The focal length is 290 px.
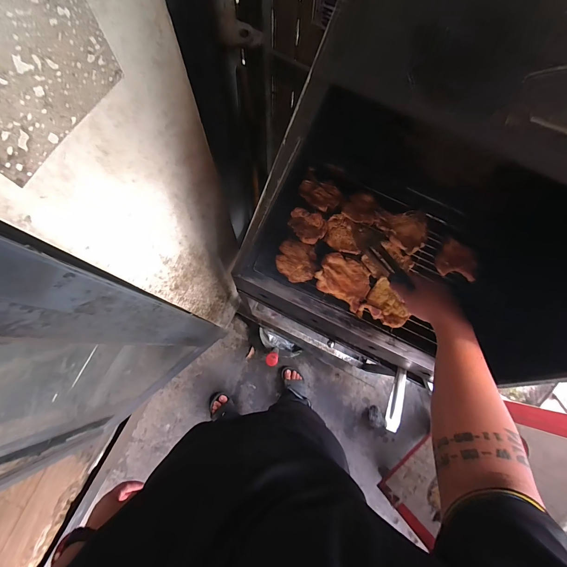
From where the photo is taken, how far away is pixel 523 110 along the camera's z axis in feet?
0.511

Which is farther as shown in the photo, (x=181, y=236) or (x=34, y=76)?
(x=181, y=236)

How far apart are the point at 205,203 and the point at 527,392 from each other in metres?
2.027

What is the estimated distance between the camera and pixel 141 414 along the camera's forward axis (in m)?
1.287

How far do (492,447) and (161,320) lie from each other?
1.807 feet

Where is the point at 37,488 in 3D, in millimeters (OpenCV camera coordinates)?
(-1016, 848, 1180)

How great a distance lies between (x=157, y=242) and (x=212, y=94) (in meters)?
0.404

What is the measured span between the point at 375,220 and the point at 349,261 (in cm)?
12.9

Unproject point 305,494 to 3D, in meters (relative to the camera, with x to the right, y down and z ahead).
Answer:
(0.022, 0.215, 0.291)

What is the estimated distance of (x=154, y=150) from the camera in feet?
1.084

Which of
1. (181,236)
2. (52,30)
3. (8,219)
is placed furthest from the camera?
(181,236)

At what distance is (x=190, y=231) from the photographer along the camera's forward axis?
513 mm

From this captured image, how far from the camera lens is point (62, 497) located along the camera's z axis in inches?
46.93

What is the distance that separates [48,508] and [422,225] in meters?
1.790

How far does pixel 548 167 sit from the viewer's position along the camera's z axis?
17.5 centimetres

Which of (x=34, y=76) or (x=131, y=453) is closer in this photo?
(x=34, y=76)

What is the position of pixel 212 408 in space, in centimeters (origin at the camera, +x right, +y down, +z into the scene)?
(-34.0, 60.1, 137.3)

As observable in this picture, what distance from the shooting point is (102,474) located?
1229 mm

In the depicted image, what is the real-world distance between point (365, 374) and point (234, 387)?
0.658 meters

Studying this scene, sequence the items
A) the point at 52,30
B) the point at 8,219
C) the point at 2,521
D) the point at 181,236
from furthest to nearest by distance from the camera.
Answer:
the point at 2,521
the point at 181,236
the point at 8,219
the point at 52,30

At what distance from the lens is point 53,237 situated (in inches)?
10.49

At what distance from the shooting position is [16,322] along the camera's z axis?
0.954 ft

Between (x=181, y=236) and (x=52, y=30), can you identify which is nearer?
(x=52, y=30)
